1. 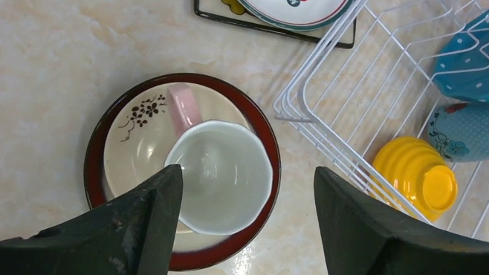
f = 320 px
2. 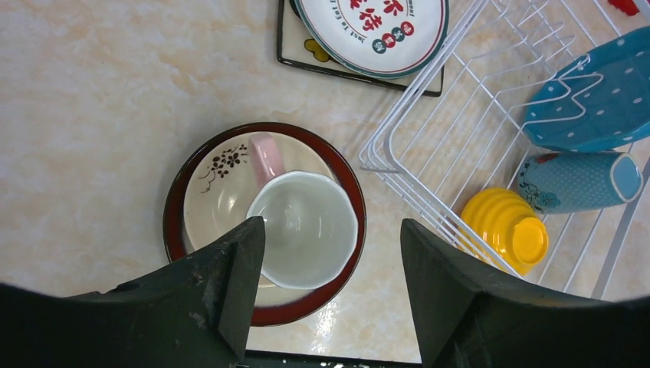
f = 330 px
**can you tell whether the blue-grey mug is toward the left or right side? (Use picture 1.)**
right

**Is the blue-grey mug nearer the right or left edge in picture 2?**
right

